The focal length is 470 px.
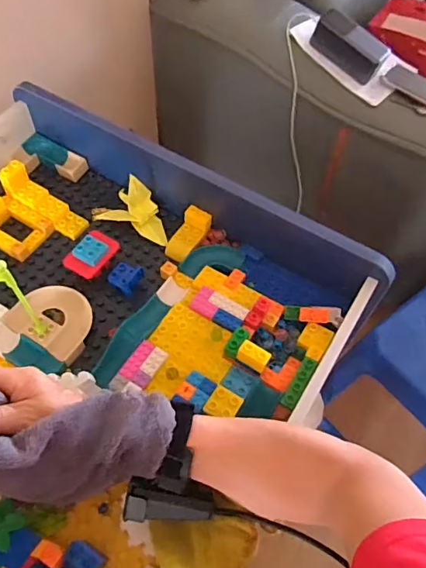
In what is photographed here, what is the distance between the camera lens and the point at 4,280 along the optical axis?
1.448ft

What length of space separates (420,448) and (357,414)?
15.9cm

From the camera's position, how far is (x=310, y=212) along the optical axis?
1026mm

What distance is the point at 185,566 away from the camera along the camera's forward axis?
0.37 meters

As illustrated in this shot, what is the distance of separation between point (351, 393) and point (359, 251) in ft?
2.38

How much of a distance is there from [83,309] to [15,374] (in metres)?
0.21

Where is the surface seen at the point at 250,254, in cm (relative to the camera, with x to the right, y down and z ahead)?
(4.8, -3.7, 61.3)

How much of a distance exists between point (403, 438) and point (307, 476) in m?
0.85

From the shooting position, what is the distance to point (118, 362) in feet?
1.71

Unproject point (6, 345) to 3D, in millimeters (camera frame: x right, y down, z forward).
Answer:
(-234, 70, 525)

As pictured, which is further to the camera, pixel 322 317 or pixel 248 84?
pixel 248 84

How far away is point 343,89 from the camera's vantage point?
863mm

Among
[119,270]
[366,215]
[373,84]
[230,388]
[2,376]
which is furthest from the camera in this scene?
[366,215]

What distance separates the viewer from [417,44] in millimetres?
1006

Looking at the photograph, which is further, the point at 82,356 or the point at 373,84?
the point at 373,84

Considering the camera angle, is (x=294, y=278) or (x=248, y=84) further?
(x=248, y=84)

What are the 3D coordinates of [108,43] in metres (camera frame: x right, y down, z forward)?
(-0.194, -0.442, 0.897)

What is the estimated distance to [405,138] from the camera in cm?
87.0

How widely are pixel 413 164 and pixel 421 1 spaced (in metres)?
0.43

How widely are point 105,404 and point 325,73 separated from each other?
0.76 meters

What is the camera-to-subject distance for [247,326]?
1.751 ft

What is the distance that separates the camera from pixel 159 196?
2.096 ft

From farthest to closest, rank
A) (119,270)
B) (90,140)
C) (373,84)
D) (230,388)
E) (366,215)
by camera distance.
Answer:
(366,215) → (373,84) → (90,140) → (119,270) → (230,388)
